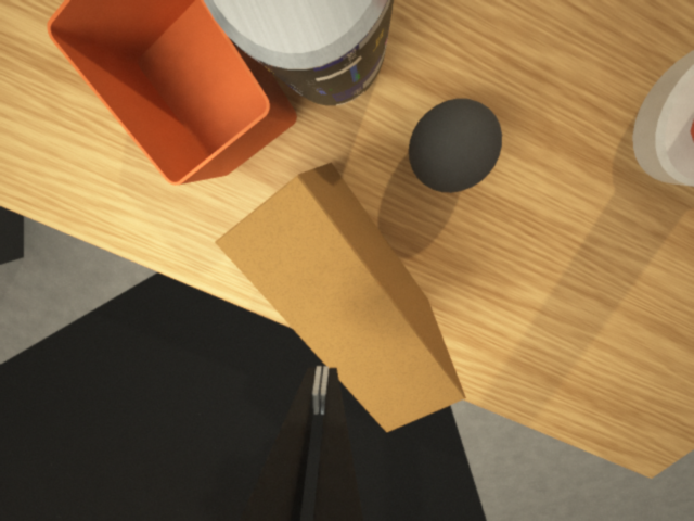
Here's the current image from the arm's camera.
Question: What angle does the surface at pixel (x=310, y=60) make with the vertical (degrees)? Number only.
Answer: 45

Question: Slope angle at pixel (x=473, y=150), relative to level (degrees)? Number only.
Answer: 9

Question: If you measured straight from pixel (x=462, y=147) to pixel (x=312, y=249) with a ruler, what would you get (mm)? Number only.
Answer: 104

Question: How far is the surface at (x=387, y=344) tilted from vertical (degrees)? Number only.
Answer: 90

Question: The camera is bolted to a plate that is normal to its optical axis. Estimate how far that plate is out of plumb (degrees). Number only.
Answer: 68

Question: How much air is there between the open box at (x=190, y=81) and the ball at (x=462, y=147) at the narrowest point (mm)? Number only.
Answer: 83

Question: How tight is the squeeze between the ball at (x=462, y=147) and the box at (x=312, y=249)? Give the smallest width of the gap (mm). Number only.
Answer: 45

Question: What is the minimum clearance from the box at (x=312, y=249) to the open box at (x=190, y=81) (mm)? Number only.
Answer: 38

